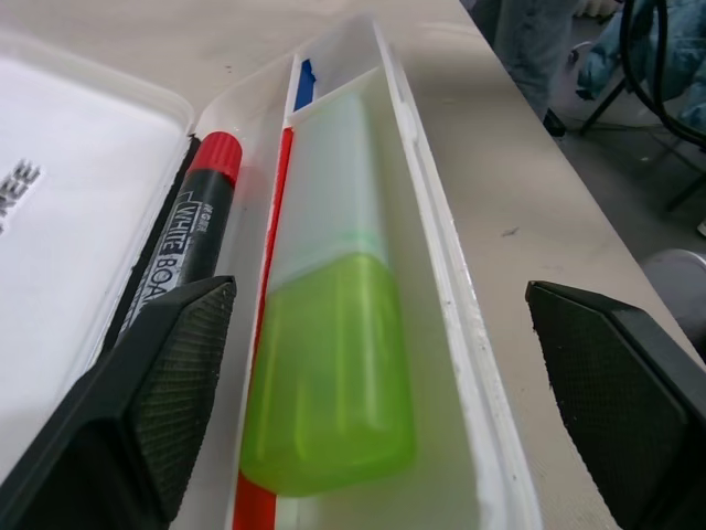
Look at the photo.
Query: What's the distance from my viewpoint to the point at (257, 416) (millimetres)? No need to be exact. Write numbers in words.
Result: Ninety-one millimetres
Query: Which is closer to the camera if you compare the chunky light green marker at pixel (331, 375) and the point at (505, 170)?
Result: The chunky light green marker at pixel (331, 375)
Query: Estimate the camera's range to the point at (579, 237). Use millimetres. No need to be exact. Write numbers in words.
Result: One hundred ninety-eight millimetres
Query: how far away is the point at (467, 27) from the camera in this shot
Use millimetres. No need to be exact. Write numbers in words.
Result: Three hundred seventy-seven millimetres
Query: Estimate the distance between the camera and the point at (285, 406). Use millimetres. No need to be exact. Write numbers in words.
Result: Eighty-eight millimetres
